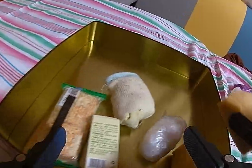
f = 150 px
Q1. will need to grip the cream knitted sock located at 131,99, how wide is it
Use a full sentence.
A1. A gripper closing on the cream knitted sock located at 131,99 needs an opening of about 54mm.

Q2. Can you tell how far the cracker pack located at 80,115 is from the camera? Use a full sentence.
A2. The cracker pack located at 80,115 has a depth from the camera of 157mm.

